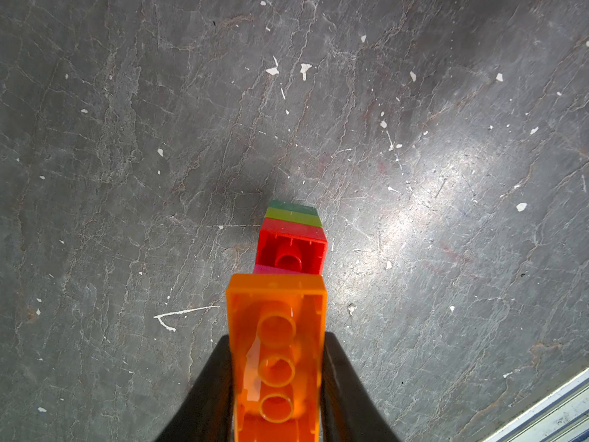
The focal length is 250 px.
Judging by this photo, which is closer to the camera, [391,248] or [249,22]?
[249,22]

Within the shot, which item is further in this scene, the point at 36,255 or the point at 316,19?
the point at 36,255

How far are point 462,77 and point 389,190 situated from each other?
9.0 cm

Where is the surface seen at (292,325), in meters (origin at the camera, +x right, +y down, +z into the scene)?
(-0.001, 0.029, 0.074)

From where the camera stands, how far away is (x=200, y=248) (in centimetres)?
22.2

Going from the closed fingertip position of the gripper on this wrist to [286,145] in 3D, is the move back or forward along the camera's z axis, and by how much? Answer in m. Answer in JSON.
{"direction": "forward", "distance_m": 0.101}

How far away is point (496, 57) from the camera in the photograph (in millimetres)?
183

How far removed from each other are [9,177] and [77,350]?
0.578ft

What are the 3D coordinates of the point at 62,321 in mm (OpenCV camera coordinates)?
(-243, 98, 245)

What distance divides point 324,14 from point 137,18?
14.0 cm

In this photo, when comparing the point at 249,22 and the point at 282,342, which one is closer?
the point at 282,342

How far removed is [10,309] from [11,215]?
0.10 metres

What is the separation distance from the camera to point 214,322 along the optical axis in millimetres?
243

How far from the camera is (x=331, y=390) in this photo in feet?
0.22

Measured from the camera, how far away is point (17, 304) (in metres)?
0.24

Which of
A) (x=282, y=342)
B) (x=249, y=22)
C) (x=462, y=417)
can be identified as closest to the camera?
(x=282, y=342)

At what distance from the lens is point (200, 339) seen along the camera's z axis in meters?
0.25

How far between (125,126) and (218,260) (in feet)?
0.43

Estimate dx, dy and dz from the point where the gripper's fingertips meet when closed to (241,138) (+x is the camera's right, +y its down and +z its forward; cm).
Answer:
(-3.7, -11.0, 10.0)

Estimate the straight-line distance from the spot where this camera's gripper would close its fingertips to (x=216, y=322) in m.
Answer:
0.17

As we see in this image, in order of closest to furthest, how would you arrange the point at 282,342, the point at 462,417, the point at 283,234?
the point at 282,342
the point at 283,234
the point at 462,417

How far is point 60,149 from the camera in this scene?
19.8 centimetres

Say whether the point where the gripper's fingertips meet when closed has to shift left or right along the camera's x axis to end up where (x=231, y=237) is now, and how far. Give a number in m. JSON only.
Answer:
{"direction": "left", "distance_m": 0.050}

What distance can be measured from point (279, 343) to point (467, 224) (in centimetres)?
20.6

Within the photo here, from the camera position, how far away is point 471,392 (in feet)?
0.86

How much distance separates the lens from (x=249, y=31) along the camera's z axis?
0.18 m

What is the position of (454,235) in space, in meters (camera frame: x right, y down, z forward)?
(0.133, 0.011, 0.219)
